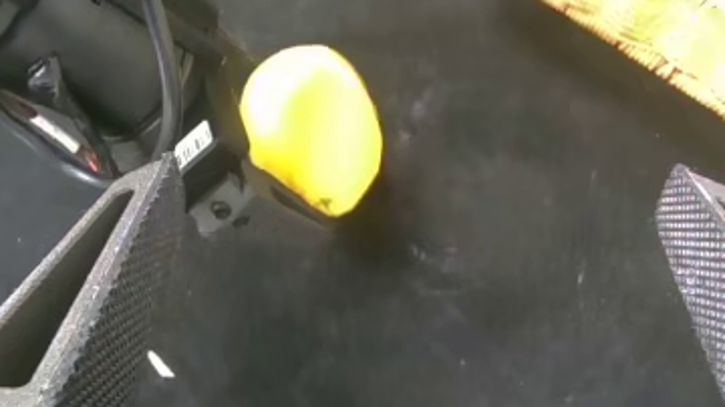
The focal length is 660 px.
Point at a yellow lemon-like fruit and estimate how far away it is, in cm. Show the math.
Pixel: (307, 109)
Opposite edges: (252, 77), (378, 167)
Span in the image = √((378 - 252)² + (167 - 77)²) = 155 px
Physical span ≈ 7.0 cm
Depth = focal length × physical span / span in the image = 660 × 7.0 / 155 = 29.8 cm
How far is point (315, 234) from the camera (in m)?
0.321
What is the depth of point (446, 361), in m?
0.292
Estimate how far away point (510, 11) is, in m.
0.341
